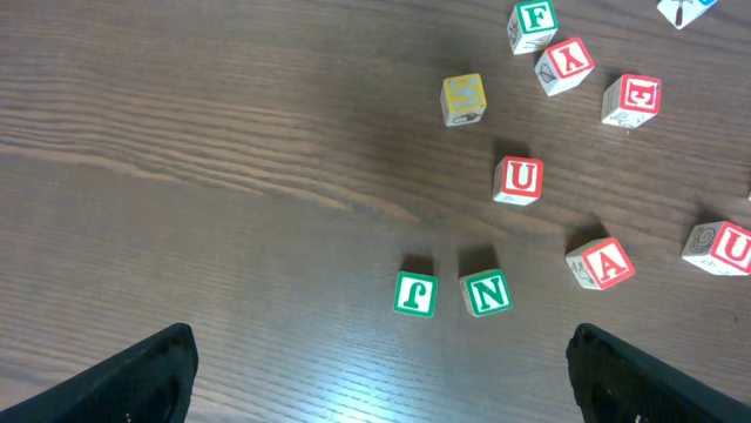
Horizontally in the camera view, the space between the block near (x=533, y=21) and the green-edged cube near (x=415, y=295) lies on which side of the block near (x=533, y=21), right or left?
Left.
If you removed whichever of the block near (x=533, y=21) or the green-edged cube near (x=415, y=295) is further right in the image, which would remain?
The green-edged cube.
